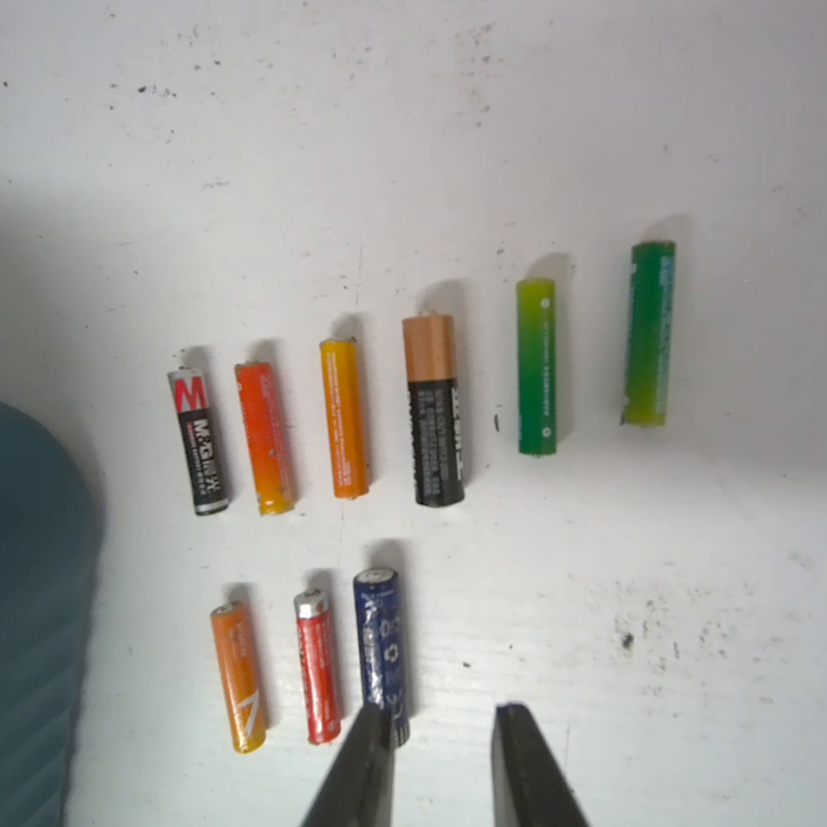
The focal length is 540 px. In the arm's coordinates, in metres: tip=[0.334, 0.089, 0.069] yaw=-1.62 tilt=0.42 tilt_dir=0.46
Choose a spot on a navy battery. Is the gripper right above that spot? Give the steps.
Navy battery: at (383, 648)
Where the gripper would land: (475, 592)
Offset right in the picture ~ -0.025 m
Offset up in the picture ~ -0.014 m
Picture right, in the arm's axes = (cos(yaw), sin(yaw)) = (cos(-1.62), sin(-1.62)) = (-0.049, -0.999)
Picture up, in the arm's axes = (-sin(yaw), cos(yaw)) = (0.999, -0.049)
Move = offset right * picture right + offset up * picture up = -0.025 * (-0.049, -0.999) + (-0.014) * (0.999, -0.049) = (-0.013, 0.026) m
New position = tip + move = (0.334, 0.089) + (-0.013, 0.026) = (0.321, 0.115) m
Length of the move = sqrt((-0.013)**2 + 0.026**2) = 0.029 m
Lined up (within 0.02 m)? 0.029 >= 0.02, so no
